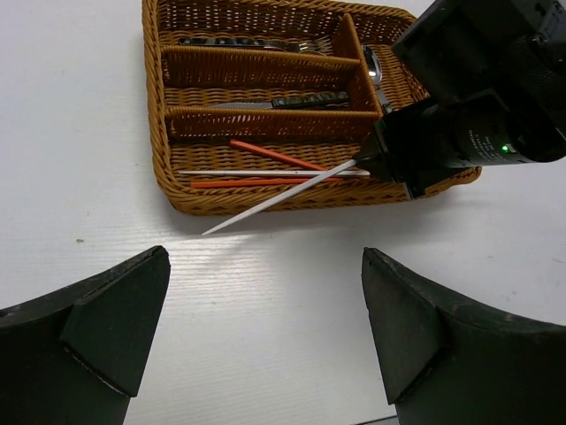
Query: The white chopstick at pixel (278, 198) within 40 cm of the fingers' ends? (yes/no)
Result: Yes.
